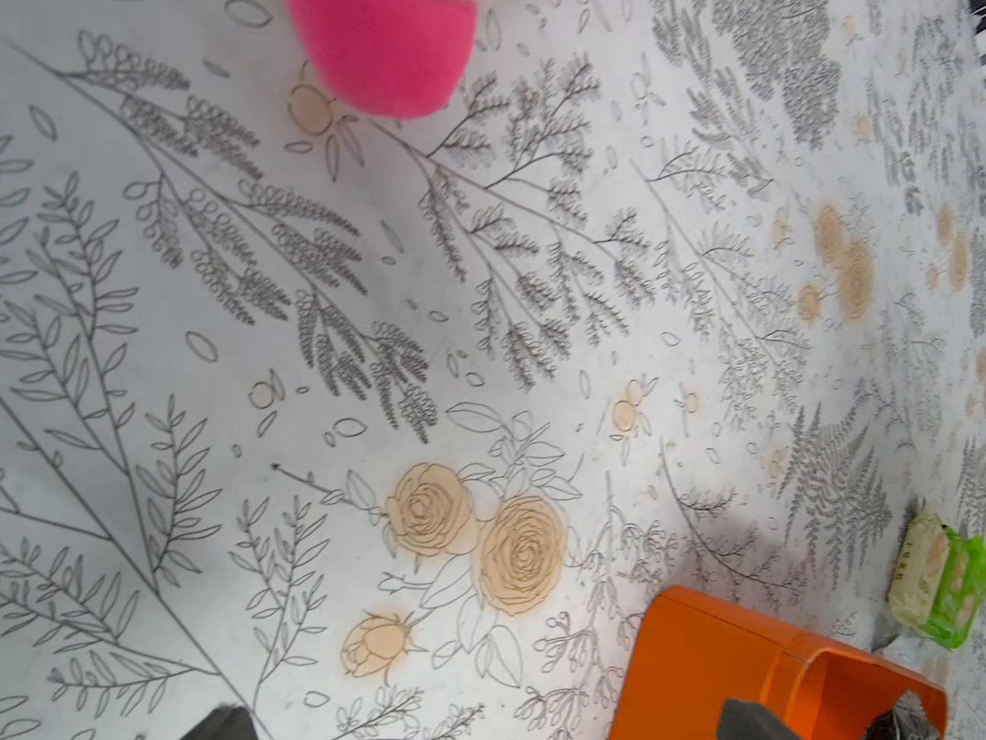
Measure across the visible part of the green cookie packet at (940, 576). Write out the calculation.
True size ~ 8.1 cm
Edges: (918, 630), (958, 534)
Size in the image = sqrt((958 - 918)**2 + (630 - 534)**2) = 104 px
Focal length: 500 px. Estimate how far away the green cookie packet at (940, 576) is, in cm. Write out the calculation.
Depth = focal length * true size / size in the image = 500 * 8.1 / 104 = 38.9 cm
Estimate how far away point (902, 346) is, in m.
0.332
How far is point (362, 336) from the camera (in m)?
0.137
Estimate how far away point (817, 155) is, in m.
0.257
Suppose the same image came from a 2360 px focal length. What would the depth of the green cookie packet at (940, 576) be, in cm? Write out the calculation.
Depth = focal length * true size / size in the image = 2360 * 8.1 / 104 = 183.8 cm
